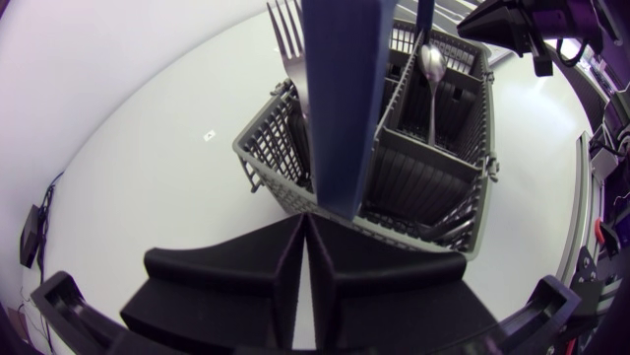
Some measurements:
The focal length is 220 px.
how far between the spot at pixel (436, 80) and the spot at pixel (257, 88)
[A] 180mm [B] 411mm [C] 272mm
[C]

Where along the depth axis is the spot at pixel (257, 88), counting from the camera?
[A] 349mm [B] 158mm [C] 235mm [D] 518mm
[A]

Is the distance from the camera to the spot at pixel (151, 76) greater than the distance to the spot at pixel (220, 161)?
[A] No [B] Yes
[B]

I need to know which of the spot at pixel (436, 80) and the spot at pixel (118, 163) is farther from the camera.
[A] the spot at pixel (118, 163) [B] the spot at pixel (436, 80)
[A]

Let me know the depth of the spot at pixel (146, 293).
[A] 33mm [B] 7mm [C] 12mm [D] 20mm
[A]

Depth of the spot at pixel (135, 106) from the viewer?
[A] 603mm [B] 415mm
[B]

